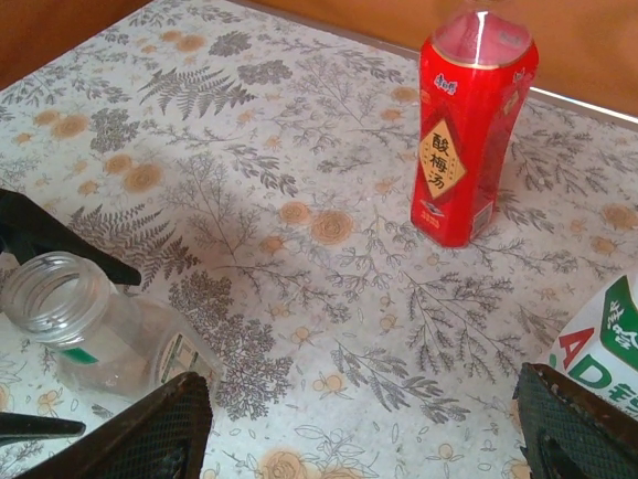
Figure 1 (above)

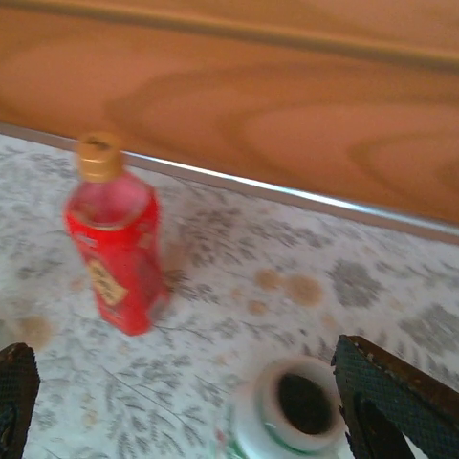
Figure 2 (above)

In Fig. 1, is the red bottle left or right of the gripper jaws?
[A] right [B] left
[A]

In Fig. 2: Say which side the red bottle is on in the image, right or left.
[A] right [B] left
[B]

